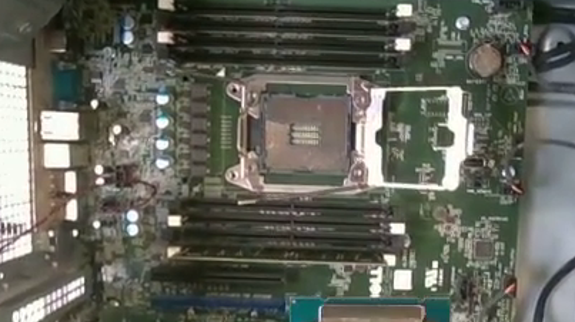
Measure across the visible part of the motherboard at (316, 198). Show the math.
Physical size ≈ 28.9 cm
Opposite edges: (80, 205), (521, 193)
Size in the image = √((521 - 80)² + (205 - 193)²) = 441 px
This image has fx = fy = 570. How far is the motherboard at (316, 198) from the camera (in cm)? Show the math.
Depth = focal length × physical size / size in the image = 570 × 28.9 / 441 = 37.4 cm
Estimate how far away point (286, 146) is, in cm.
36.8
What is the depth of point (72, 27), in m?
0.359
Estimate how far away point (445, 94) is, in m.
0.365
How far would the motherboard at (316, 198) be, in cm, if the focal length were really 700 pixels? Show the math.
Depth = focal length × physical size / size in the image = 700 × 28.9 / 441 = 45.9 cm
